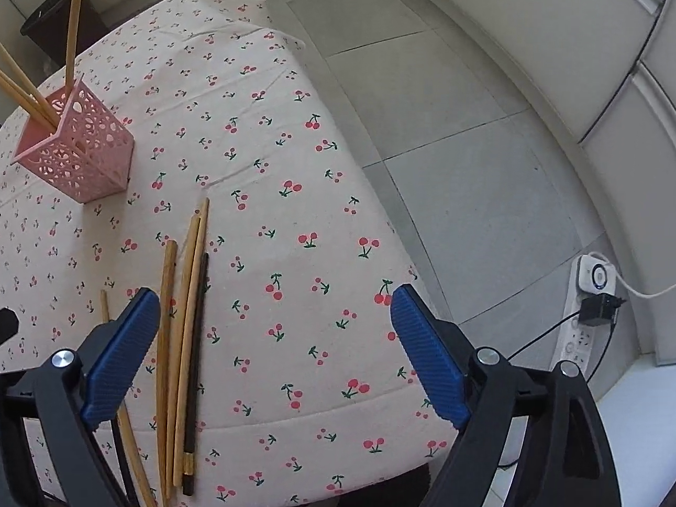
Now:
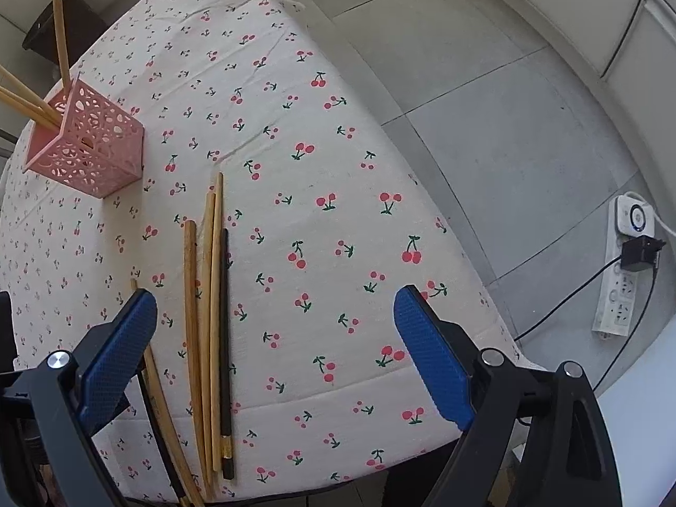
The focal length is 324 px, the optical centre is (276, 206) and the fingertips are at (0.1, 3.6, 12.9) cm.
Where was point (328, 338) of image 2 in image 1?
[297, 367]
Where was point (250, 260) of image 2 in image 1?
[228, 287]
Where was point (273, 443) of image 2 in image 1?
[235, 464]
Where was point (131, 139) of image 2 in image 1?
[121, 149]
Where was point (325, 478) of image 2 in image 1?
[285, 500]
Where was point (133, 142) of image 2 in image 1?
[123, 153]
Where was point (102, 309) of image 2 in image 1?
[70, 315]
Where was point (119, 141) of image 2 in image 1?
[109, 149]
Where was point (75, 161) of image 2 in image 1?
[63, 162]
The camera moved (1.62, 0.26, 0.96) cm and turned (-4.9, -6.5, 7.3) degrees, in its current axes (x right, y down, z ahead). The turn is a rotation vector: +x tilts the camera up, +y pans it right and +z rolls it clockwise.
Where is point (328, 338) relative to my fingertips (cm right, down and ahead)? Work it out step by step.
Match in image 1: (297, 367)
Lens distortion: noticeable, but triangulation still works here
Corrected for the turn = (297, 367) rotated by (4.9, 6.5, -7.3) degrees = (351, 330)
Parallax in x = 351 - 328 = 23 px
Pixels from centre = 351 - 276 = 75 px
Depth = (focal length · move right - pixels from centre · move ahead) / parallax = (324 · 1.62 - 75 · 0.96) / 23 = (524.88 - 72) / 23 = 452.88 / 23 = 19.7 cm
Right of the camera ≈ 3.4 cm
Down from the camera ≈ 8.6 cm
From the fingertips = (right, down, depth) - fingertips = (3.4, 8.6, 19.7) - (0.1, 3.6, 12.9) = (3.3, 5.0, 6.8) cm
If I closed now, would that point be between the fingertips? no
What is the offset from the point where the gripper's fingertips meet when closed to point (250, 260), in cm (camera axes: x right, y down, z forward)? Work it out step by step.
Match in image 1: (228, 287)
Lens distortion: small
Corrected for the turn = (228, 287) rotated by (4.9, 6.5, -7.3) degrees = (274, 261)
Parallax in x = 274 - 250 = 24 px
Pixels from centre = 274 - 276 = -2 px
Depth = (focal length · move right - pixels from centre · move ahead) / parallax = (324 · 1.62 - (-2) · 0.96) / 24 = (524.88 - (-1.92)) / 24 = 526.8 / 24 = 21.9 cm
Right of the camera = (x - centre x) · depth / focal length = (250 - 276) · 21.9 / 324 = -1.8 cm
Down from the camera = (y - centre y) · depth / focal length = (260 - 206) · 21.9 / 324 = 3.6 cm
From the fingertips = (right, down, depth) - fingertips = (-1.8, 3.6, 21.9) - (0.1, 3.6, 12.9) = (-1.9, 0.0, 9.0) cm
If I closed now, would that point be between the fingertips? no
